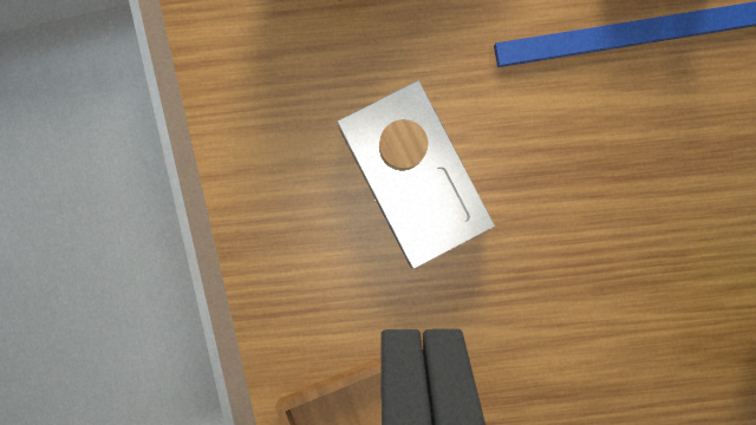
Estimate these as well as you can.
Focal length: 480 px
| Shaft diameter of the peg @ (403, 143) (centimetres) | 2.4 |
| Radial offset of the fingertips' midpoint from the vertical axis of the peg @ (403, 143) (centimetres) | 7.2 |
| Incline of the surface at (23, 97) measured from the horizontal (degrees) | 0 |
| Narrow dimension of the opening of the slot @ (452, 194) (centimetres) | 0.6 |
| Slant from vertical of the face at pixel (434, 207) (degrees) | 90 |
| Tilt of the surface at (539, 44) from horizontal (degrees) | 0 |
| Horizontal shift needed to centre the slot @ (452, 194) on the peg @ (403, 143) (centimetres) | 3.5 |
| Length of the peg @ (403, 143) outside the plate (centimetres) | 1.3 |
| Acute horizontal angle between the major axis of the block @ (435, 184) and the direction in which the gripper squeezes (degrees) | 63 |
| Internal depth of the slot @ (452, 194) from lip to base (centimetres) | 0.7 |
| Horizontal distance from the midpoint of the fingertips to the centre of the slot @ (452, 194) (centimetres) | 5.6 |
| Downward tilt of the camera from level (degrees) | 88 |
